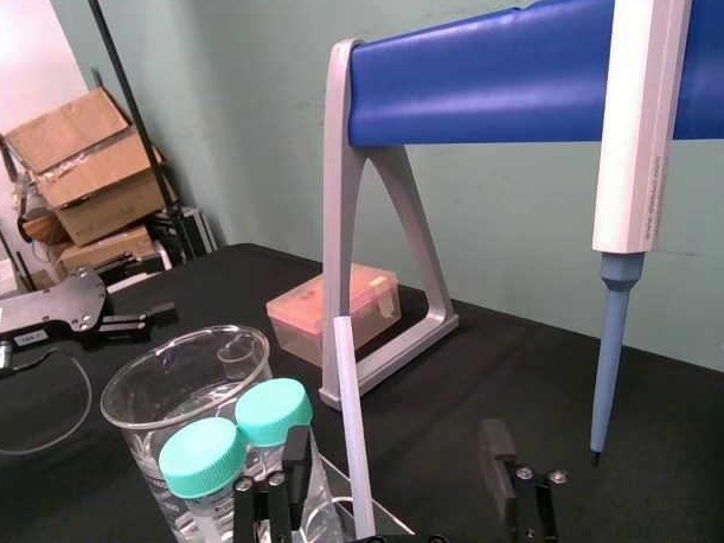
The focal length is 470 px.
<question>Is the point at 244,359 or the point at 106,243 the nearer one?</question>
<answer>Of the point at 244,359 and the point at 106,243, nearest the camera position is the point at 244,359.</answer>
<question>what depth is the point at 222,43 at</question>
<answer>The distance between the lens and the point at 222,43 is 1.184m.</answer>
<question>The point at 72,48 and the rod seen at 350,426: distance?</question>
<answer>A straight line from the point at 72,48 to the rod seen at 350,426 would be 2.673m long.</answer>
